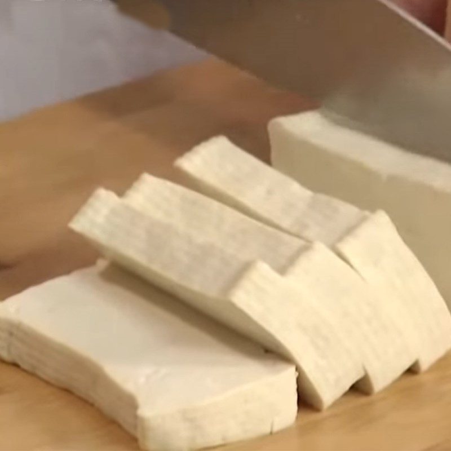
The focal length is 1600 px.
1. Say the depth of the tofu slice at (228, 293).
40.0 centimetres
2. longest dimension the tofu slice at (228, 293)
8.3 centimetres
